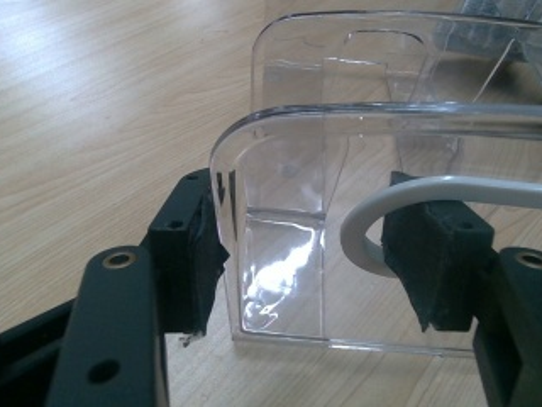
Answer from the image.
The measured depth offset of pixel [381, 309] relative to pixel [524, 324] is 0.135 m.
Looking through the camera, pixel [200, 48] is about 0.332 m away.
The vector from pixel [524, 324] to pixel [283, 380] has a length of 0.136 m.
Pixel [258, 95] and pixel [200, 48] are 0.083 m apart.
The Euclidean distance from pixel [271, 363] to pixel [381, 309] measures 0.065 m.
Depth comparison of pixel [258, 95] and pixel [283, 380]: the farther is pixel [258, 95].
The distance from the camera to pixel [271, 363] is 0.178 m.
